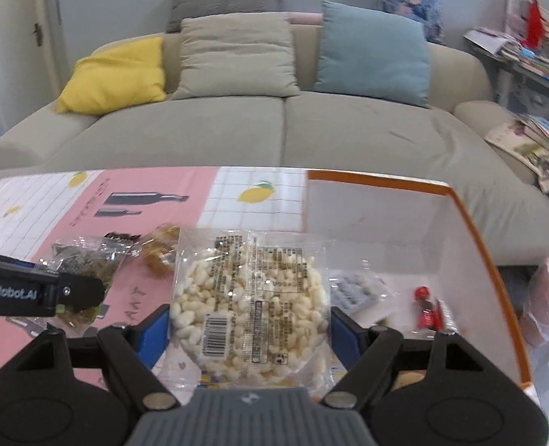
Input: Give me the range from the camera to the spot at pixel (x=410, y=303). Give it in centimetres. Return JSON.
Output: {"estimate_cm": 37.1}
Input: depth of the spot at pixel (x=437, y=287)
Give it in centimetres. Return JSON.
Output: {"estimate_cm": 38.6}
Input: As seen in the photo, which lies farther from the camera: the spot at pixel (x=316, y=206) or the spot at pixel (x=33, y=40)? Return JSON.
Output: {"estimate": "spot at pixel (x=33, y=40)"}
